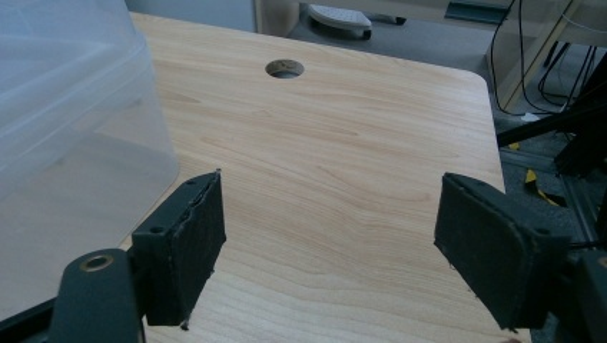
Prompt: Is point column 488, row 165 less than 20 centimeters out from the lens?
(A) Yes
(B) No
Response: B

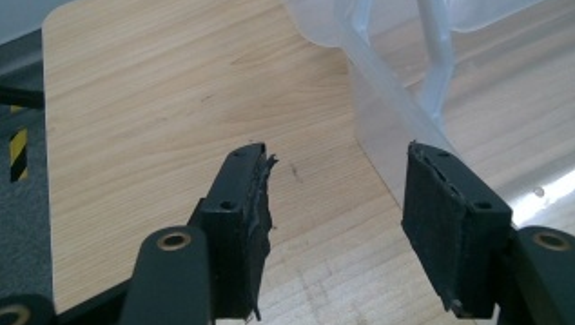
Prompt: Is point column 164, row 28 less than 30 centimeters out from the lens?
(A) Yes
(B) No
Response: B

